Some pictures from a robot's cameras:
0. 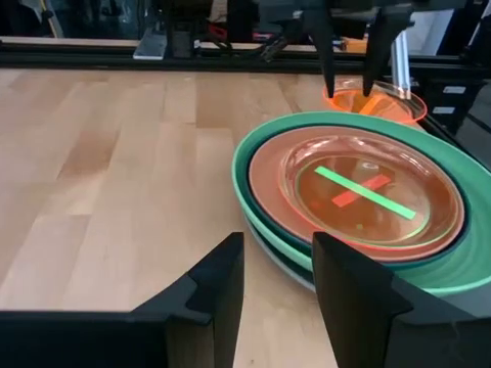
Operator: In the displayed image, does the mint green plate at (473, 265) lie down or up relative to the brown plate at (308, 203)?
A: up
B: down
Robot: B: down
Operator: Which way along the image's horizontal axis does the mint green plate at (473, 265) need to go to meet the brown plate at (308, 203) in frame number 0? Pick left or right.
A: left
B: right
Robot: A: left
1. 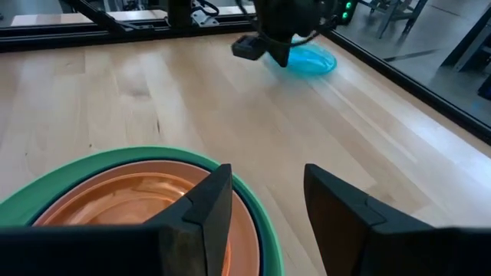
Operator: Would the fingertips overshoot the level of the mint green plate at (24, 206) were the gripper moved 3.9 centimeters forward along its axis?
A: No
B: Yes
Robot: A: No
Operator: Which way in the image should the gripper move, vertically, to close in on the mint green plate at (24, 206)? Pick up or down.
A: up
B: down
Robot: B: down
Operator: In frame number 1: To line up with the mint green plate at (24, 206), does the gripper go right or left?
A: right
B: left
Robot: B: left
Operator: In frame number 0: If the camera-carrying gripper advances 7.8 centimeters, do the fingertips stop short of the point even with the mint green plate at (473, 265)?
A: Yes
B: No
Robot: A: Yes
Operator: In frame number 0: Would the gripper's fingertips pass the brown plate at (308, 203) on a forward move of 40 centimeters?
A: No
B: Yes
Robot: B: Yes
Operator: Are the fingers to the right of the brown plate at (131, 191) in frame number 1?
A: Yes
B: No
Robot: A: Yes
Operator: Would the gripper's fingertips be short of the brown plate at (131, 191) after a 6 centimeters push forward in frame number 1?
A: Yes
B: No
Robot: A: Yes
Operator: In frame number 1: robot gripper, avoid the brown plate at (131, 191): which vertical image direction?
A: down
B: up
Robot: B: up
